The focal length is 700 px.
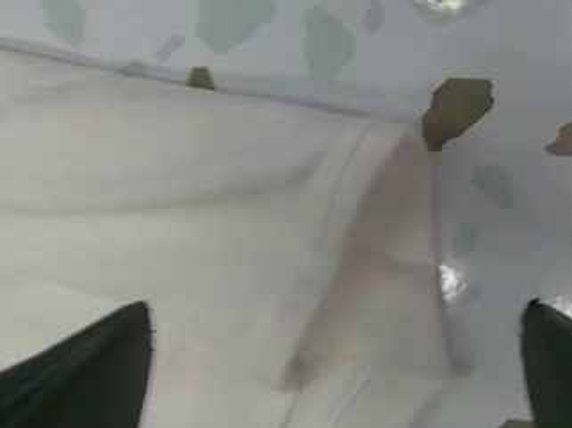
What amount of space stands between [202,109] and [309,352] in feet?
0.267

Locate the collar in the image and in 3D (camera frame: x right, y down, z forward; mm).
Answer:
[346,384], at (19, 54, 219)

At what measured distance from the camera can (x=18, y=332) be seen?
0.252m

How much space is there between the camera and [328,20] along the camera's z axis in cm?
19.1

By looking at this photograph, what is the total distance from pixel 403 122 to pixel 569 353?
0.093 metres

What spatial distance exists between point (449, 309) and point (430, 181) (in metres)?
0.039

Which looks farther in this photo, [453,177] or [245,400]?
[245,400]

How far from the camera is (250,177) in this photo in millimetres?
210

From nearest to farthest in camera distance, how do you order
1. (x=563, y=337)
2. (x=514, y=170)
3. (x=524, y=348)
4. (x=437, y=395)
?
1. (x=563, y=337)
2. (x=524, y=348)
3. (x=514, y=170)
4. (x=437, y=395)

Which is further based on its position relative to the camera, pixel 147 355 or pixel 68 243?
pixel 68 243

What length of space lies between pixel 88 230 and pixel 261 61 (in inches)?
3.20

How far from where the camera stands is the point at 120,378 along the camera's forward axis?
0.129m

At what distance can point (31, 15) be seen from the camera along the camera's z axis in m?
0.217

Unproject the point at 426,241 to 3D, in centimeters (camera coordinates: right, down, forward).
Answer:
(4.1, 0.8, 19.9)

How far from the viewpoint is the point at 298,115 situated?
0.658 ft

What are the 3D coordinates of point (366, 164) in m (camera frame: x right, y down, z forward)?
(0.023, -0.014, 0.198)

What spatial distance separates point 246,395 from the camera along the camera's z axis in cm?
23.2

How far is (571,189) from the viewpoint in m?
0.184
